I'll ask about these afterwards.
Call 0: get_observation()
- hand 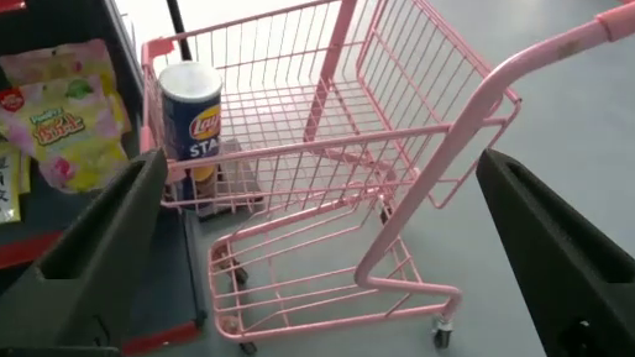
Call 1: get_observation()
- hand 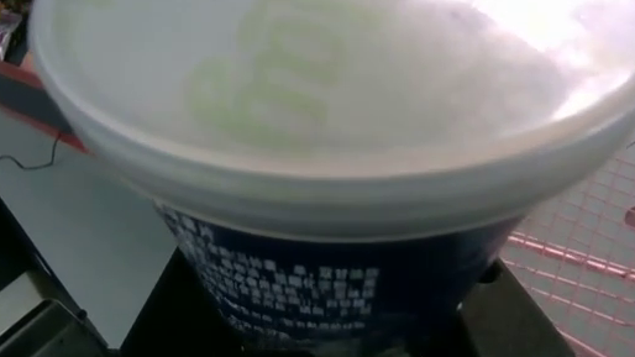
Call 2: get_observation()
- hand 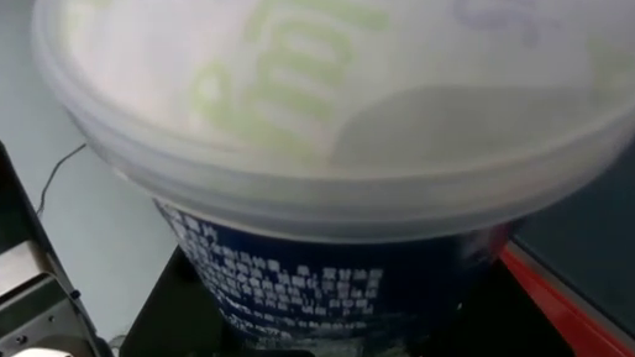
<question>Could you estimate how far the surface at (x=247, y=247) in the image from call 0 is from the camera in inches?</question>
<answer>It's about 47.4 inches away.</answer>
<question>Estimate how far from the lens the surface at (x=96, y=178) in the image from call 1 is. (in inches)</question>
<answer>About 55.5 inches.</answer>
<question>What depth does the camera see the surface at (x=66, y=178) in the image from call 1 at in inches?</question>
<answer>57.0 inches or so.</answer>
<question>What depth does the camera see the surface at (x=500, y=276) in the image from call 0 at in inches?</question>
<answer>Around 46.9 inches.</answer>
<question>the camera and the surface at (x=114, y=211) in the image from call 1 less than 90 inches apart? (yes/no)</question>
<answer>Yes.</answer>
